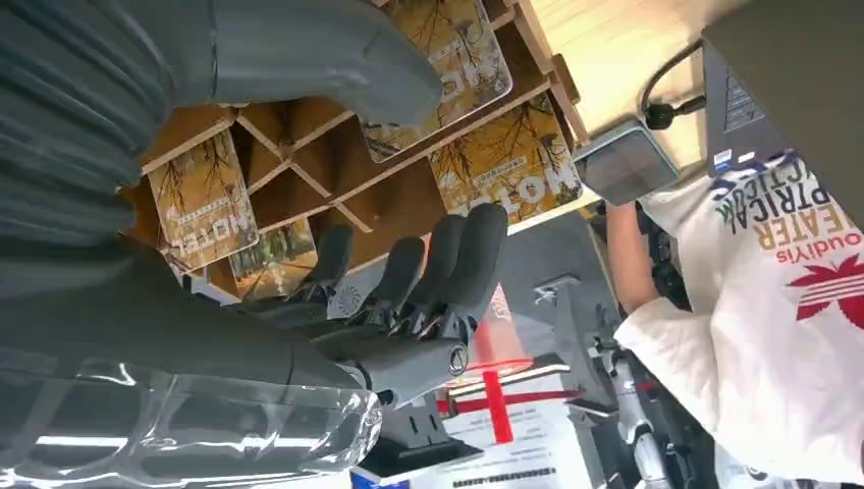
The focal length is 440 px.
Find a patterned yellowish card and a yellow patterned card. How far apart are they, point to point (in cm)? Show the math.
Patterned yellowish card: pixel (196, 183), depth ≈ 19.8 cm
Yellow patterned card: pixel (505, 165), depth ≈ 17.9 cm
Offset in the image plane ≈ 13.7 cm
Depth offset = 19.8 - 17.9 = 1.9 cm
Distance = √(offset in the image plane² + depth offset²) = √(13.7² + 1.9²) = 13.8 cm
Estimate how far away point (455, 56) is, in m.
0.142
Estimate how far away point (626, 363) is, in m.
1.776
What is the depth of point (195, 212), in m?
0.198
